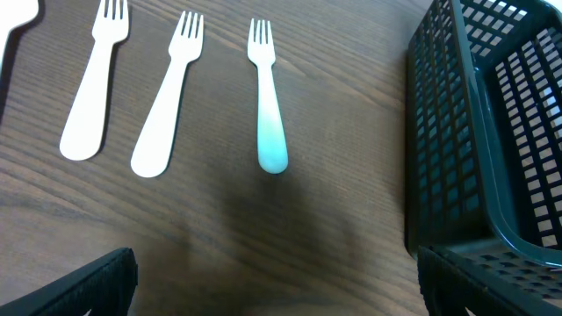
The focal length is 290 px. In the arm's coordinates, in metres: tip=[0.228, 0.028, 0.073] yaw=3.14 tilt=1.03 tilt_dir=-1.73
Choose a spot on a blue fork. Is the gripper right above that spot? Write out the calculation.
Blue fork: at (267, 96)
Spot straight below the gripper: (242, 291)
Gap right in the picture ~ 0.009 m
Gap up in the picture ~ 0.151 m
Picture right, in the arm's axes = (cos(yaw), sin(yaw)) = (cos(3.14), sin(3.14)) = (-1.000, 0.002)
Picture up, in the arm's axes = (-sin(yaw), cos(yaw)) = (-0.002, -1.000)
Move = gap right * picture right + gap up * picture up = 0.009 * (-1.000, 0.002) + 0.151 * (-0.002, -1.000) = (-0.009, -0.151) m
Target = tip + move = (0.228, 0.028) + (-0.009, -0.151) = (0.219, -0.123) m
Distance to move = sqrt((-0.009)**2 + (-0.151)**2) = 0.151 m
Lined up (within 0.02 m)? 0.151 >= 0.02, so no
